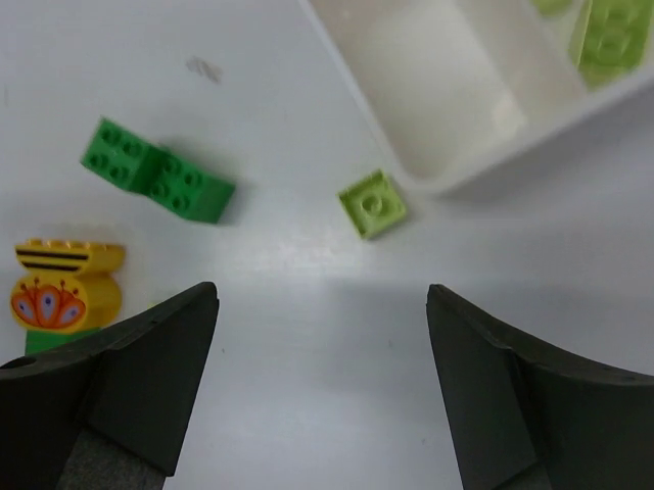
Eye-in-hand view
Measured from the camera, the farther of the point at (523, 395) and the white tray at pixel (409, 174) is the white tray at pixel (409, 174).
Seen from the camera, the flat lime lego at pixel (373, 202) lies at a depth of 9.5 in.
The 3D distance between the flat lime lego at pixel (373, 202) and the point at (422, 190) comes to 1.3 in.
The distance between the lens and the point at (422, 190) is 9.9 in.
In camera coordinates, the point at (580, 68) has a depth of 8.6 in.
